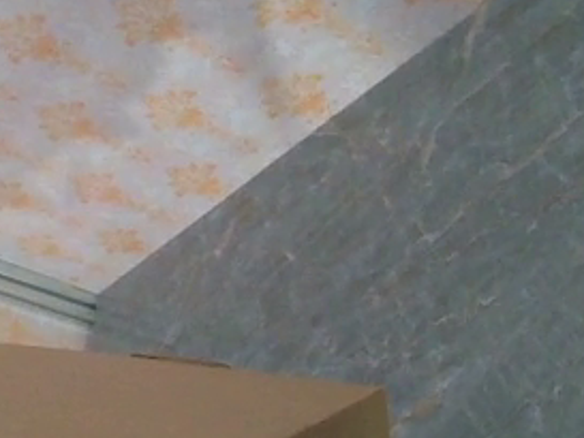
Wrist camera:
[request] how far between the surface at x=82, y=283 and the surface at x=257, y=291
(Unit: inches)
[reply] Just about 13.6 in.
[request] what depth is the surface at x=257, y=291 at
(Unit: inches)
[reply] Estimated at 25.6 in.
[request] how far the surface at x=446, y=251 from the surface at x=60, y=184
(Unit: inches)
[reply] Looks like 15.7 in.
[request] Am I right that the surface at x=82, y=283 is closer to the camera than the surface at x=446, y=251, or not?
[reply] Nope.
[request] How much distance separates the camera from the surface at x=225, y=28? (Unit: inches)
[reply] I'd estimate 23.0 in.
[request] Taking depth into account, what's the distance between the surface at x=31, y=116 and the surface at x=411, y=206? (Unit: inches)
[reply] 12.7 in or so.
[request] From the camera, how far is the surface at x=411, y=206? (Unit: inches)
[reply] The depth is 21.1 in.
